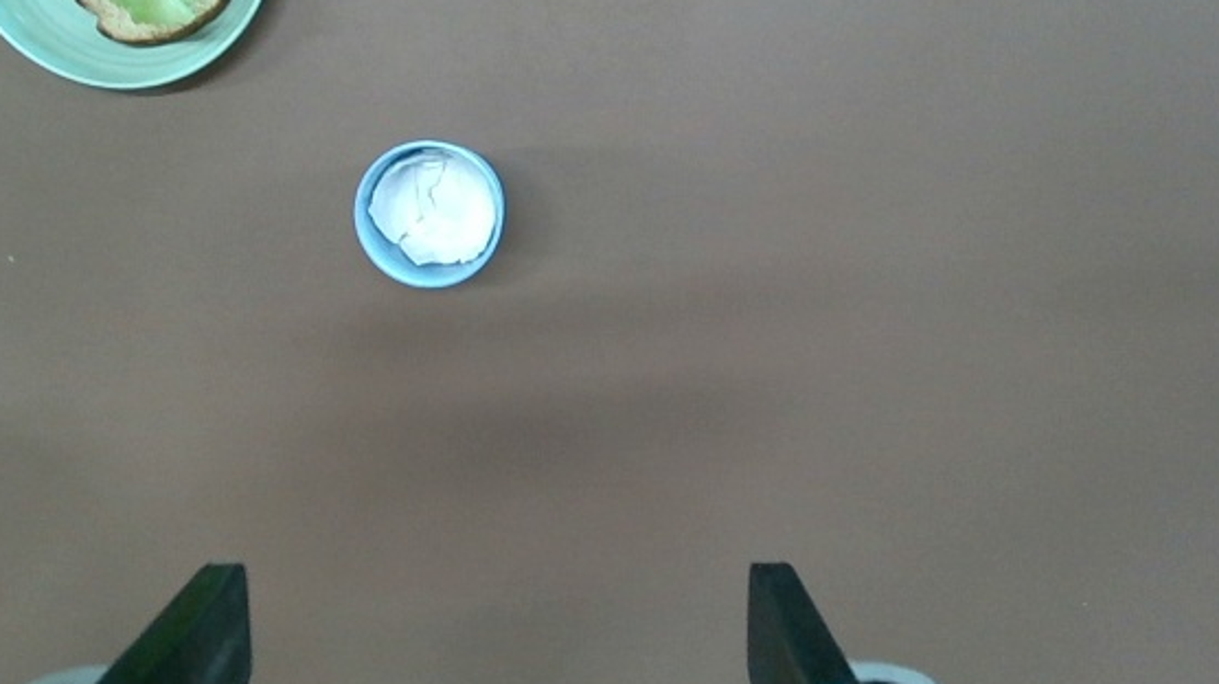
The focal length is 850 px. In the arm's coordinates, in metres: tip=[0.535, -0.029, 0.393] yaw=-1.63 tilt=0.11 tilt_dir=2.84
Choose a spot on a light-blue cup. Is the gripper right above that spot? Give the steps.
Light-blue cup: pixel (424, 275)
Where the gripper would land: (555, 234)
Offset right in the image: about -0.076 m
Offset up in the image: about -0.010 m
Image right, in the arm's axes = (cos(yaw), sin(yaw)) = (cos(-1.63), sin(-1.63)) = (-0.059, -0.998)
Image up, in the arm's axes = (-sin(yaw), cos(yaw)) = (0.998, -0.059)
Move = offset right * image right + offset up * image up = -0.076 * (-0.059, -0.998) + (-0.010) * (0.998, -0.059) = (-0.005, 0.076) m
New position = tip + move = (0.535, -0.029) + (-0.005, 0.076) = (0.530, 0.047) m
Length of the move = sqrt((-0.005)^2 + 0.076^2) = 0.076 m
Lined up (within 0.02 m)? 0.076 >= 0.02, so no
